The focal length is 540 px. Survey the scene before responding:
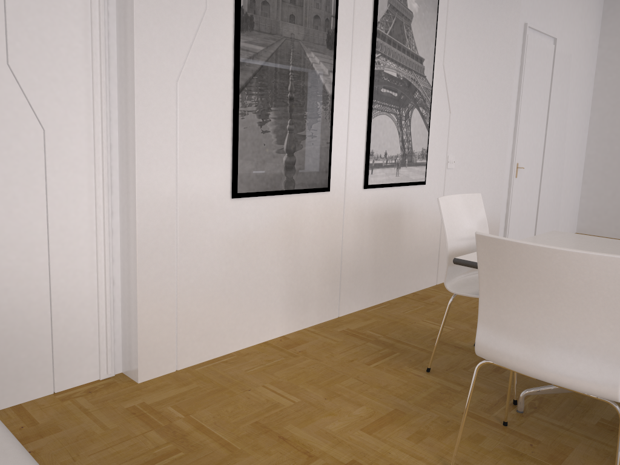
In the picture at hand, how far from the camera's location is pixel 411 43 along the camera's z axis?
383 cm

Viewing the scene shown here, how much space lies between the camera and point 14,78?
7.18ft

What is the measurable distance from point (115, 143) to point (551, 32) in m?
5.36

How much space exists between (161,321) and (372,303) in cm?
177

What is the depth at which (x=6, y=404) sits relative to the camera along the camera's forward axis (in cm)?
234

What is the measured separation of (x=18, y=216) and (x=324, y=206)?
5.79 feet

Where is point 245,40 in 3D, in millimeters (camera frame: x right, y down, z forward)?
(-334, -936, 2777)

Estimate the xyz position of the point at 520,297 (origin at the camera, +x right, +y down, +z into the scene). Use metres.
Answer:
(0.69, 0.25, 1.77)

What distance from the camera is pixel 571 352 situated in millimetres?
1695

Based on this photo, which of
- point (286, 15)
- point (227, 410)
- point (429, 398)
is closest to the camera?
point (227, 410)

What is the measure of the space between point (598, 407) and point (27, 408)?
8.59ft

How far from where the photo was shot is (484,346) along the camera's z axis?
1912 millimetres

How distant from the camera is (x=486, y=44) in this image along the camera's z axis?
4.67 metres

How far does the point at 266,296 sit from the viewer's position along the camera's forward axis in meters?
3.17

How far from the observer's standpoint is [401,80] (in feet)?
12.5

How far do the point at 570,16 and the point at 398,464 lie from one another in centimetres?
616

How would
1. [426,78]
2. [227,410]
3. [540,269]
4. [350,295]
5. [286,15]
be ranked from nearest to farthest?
[540,269] < [227,410] < [286,15] < [350,295] < [426,78]

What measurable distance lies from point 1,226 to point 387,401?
187 centimetres

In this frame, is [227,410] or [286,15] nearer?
[227,410]

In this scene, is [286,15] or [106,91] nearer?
[106,91]

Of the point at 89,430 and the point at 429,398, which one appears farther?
the point at 429,398

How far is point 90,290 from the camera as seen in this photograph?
2.55 meters

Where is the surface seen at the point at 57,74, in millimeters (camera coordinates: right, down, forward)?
(-1084, -629, 2307)
